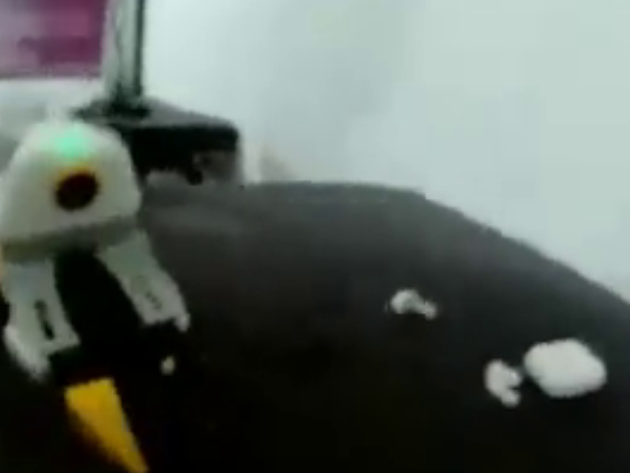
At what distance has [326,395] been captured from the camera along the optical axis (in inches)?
10.31

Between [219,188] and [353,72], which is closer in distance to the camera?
[219,188]

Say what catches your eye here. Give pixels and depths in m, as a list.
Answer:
- white case [562, 367]: 0.295 m
- monitor [20, 15]: 0.577 m
- single earphone [412, 305]: 0.373 m

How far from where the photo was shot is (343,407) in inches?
9.97

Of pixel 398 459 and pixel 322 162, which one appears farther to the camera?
pixel 322 162

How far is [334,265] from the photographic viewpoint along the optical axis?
44.7 cm

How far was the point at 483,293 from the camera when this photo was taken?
0.44 meters

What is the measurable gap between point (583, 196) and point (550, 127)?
95 millimetres

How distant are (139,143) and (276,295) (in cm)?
99.3

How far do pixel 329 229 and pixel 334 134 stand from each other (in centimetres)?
48.5

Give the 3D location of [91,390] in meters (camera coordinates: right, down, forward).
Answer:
(-0.093, 0.066, 0.190)

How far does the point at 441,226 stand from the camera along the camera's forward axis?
0.63 m

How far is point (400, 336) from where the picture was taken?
1.109ft

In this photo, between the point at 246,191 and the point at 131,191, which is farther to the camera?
the point at 246,191

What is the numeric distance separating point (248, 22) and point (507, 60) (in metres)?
0.82

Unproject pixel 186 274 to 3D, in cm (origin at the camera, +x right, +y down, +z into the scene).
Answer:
(-10.1, 3.0, 38.6)

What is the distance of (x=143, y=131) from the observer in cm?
121.6

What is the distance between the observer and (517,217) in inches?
25.34
